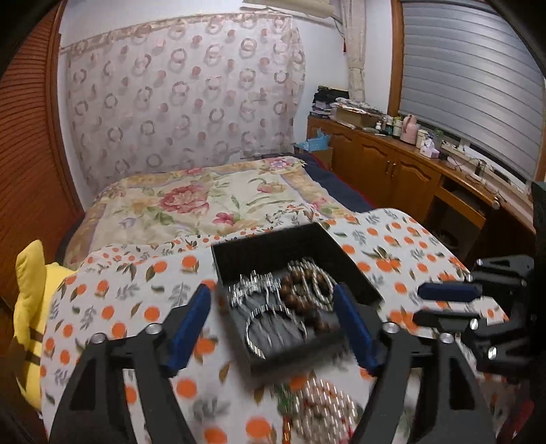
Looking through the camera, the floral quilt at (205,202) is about 0.951m away.
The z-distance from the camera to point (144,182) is 1.067m.
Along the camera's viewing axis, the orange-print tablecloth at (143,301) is 0.211m out.
